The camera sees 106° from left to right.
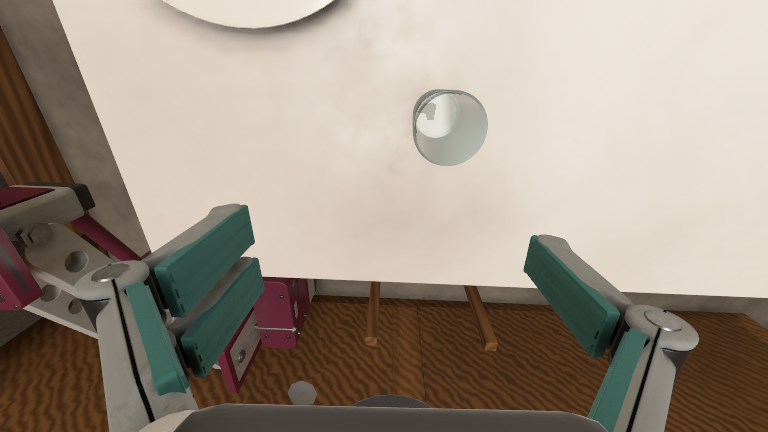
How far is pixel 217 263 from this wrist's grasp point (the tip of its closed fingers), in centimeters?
6.8

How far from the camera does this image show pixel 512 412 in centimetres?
2.1

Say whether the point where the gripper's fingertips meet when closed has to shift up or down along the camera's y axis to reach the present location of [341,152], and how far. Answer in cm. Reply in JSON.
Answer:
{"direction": "up", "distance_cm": 8.9}

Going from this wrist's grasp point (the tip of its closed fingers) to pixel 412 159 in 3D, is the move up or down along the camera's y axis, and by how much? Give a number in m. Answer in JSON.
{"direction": "up", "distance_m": 0.081}

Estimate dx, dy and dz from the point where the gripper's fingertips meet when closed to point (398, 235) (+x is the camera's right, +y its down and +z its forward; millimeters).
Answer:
(16, 10, 256)

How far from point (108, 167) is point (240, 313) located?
1.46 metres

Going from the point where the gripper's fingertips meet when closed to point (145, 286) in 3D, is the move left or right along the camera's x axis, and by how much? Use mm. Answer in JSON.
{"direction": "left", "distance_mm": 65}

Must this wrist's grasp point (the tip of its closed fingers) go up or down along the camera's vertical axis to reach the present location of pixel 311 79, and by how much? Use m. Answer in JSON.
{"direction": "up", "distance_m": 0.158}

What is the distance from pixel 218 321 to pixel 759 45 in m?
0.50

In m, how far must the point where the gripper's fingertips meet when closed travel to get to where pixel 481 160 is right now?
0.25

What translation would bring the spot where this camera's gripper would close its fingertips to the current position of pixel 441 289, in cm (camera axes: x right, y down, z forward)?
(26.6, 32.7, 123.8)

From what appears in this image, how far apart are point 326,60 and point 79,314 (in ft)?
2.38

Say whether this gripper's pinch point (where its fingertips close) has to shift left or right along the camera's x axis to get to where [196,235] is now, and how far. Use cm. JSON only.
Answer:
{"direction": "left", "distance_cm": 6.5}

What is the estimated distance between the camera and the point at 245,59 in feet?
0.98

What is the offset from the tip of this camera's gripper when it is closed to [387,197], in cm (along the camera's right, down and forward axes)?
(0.1, -3.9, 23.1)

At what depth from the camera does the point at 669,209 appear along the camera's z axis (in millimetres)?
359

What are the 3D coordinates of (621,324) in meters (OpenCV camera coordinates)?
(0.069, 0.032, 0.085)

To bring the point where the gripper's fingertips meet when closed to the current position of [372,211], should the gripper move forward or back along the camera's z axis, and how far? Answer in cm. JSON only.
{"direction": "forward", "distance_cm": 24.1}

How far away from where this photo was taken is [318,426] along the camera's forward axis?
2.0cm

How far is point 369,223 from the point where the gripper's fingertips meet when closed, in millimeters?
250
